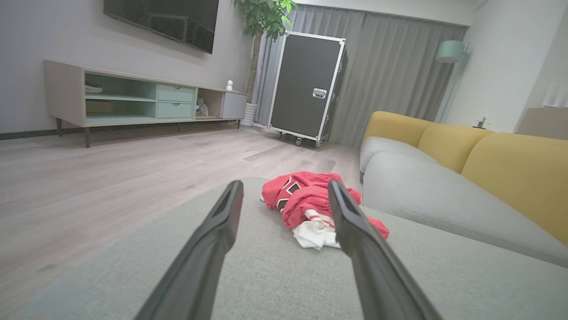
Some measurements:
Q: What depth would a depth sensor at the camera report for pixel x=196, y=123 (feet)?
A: 9.1 feet
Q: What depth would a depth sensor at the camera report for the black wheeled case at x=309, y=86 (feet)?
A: 8.5 feet
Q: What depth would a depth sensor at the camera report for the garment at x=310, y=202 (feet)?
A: 1.1 feet
